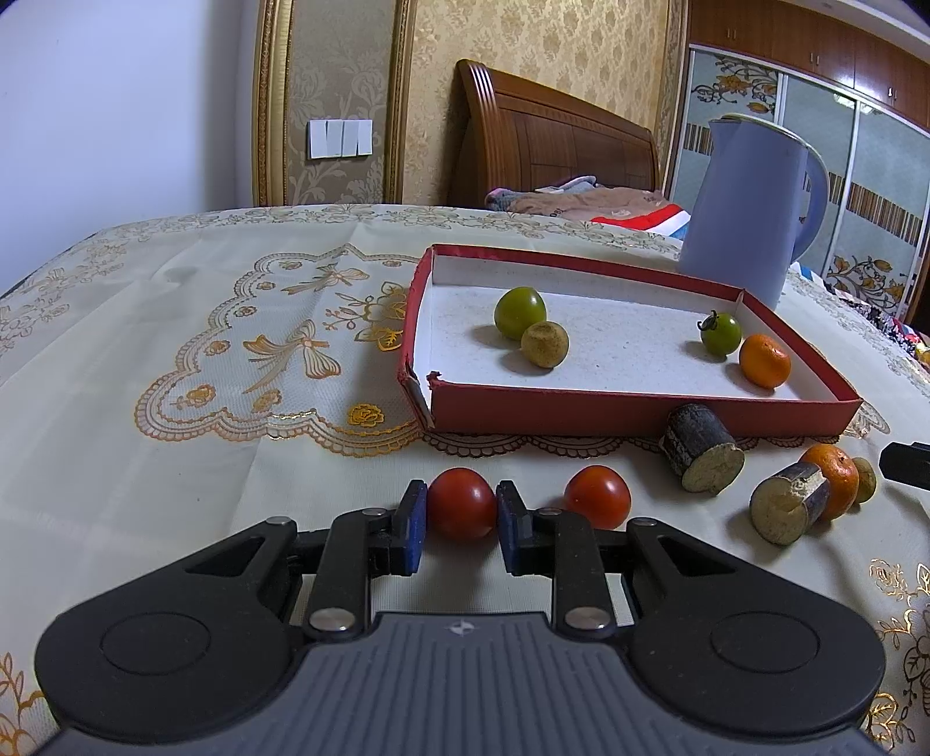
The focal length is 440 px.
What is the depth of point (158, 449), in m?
0.171
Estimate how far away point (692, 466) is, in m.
0.175
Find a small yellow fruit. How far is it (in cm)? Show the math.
Position in the image: (544, 345)
Opposite edges: (528, 326), (562, 360)
Apparent span = √((562 - 528)² + (360 - 326)²) = 48 px
Actual span ≈ 2.8 cm
Distance = focal length × actual span / apparent span = 440 × 2.8 / 48 = 25.7 cm
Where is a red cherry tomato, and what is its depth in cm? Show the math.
Position in the image: (460, 497)
Opposite edges: (461, 468), (461, 540)
Apparent span = 540 - 468 = 72 px
Actual span ≈ 2.5 cm
Distance = focal length × actual span / apparent span = 440 × 2.5 / 72 = 15.3 cm
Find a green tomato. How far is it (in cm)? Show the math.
Position in the image: (521, 308)
Opposite edges: (497, 328), (540, 295)
Apparent span = √((540 - 497)² + (328 - 295)²) = 54 px
Actual span ≈ 3.5 cm
Distance = focal length × actual span / apparent span = 440 × 3.5 / 54 = 28.5 cm
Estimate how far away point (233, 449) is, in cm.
18.0
